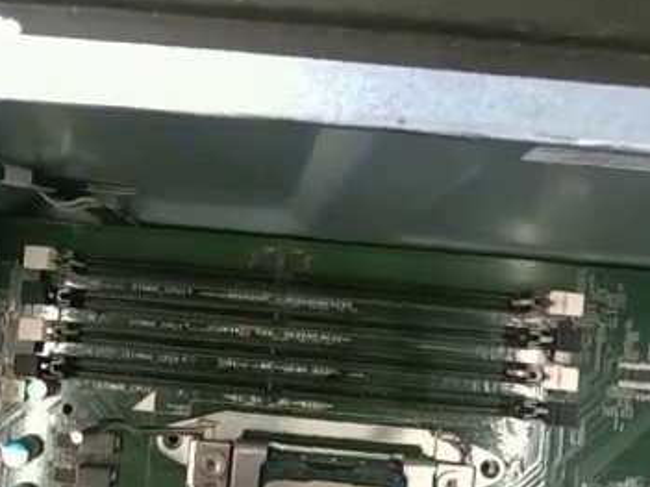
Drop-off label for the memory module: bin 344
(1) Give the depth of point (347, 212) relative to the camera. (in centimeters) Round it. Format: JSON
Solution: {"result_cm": 18}
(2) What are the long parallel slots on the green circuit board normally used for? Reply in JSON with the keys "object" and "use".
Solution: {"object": "memory slots", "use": "holding RAM modules and connecting them to the motherboard"}
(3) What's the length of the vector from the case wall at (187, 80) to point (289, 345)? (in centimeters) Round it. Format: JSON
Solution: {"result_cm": 15}
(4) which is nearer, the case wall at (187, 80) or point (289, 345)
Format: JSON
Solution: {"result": "case wall at (187, 80)"}
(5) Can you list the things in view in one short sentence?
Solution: There is a green circuit board with four long slots, light and dark clips, a metal bracket, some wiring and a metal case wall.
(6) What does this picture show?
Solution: It shows the inside of a computer case, with memory slots and part of a metal processor socket on a green motherboard beside a metal wall.
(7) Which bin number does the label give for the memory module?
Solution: Bin 344
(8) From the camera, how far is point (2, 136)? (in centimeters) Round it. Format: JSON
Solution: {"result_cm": 14}
